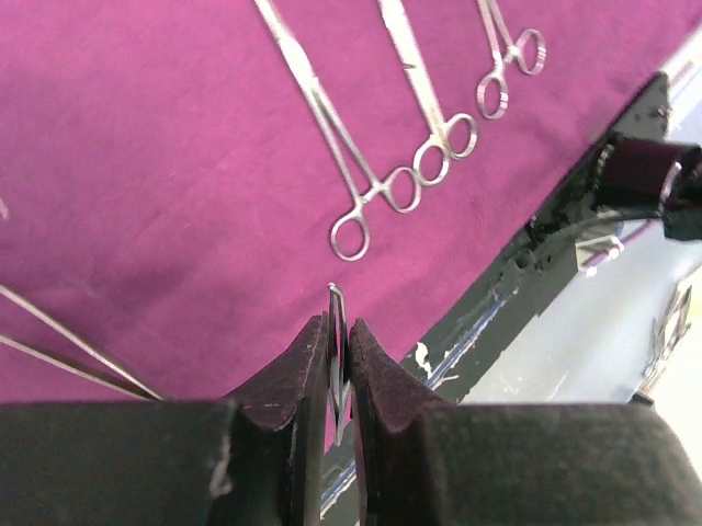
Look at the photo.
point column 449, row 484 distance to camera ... 1.2 in.
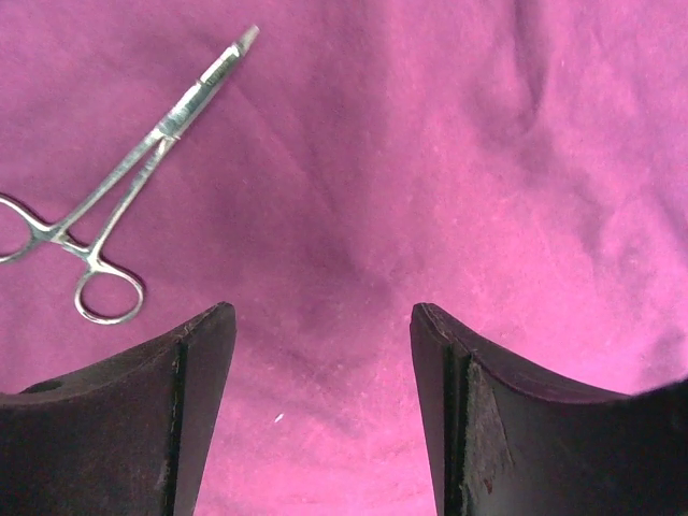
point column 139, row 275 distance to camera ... 6.2 in.
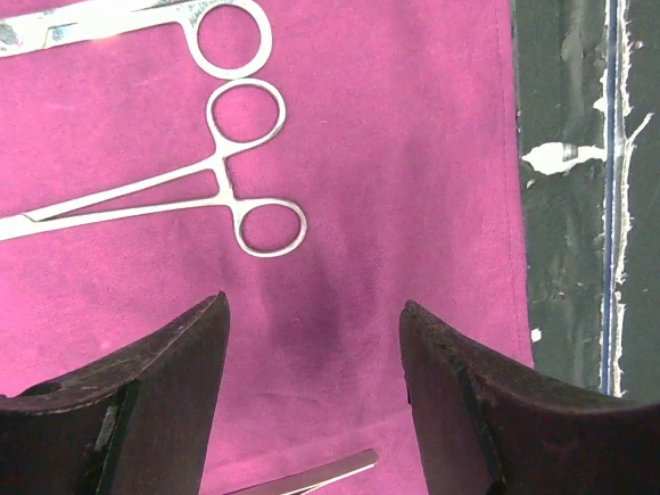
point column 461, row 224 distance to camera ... 7.7 in.
